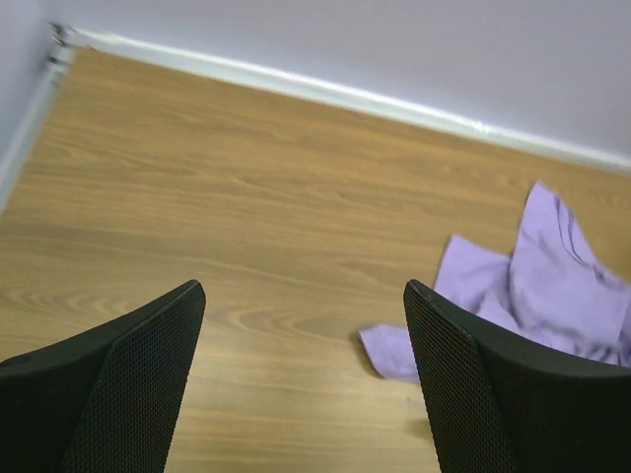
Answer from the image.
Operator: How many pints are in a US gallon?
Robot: Eight pints
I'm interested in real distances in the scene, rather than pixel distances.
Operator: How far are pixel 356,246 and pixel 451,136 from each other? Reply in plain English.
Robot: About 244 mm apart.
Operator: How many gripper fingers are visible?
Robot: There are two gripper fingers visible.
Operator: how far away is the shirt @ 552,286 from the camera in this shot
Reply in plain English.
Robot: About 449 mm from the camera.
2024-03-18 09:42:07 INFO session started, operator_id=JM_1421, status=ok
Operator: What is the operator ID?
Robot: The operator ID is JM_1421.
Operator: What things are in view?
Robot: Crumpled cloth, a wood-grain surface, gripper fingers
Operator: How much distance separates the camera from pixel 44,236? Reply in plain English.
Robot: 391 mm from the camera.
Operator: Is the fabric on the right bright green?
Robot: No, it's light purple.
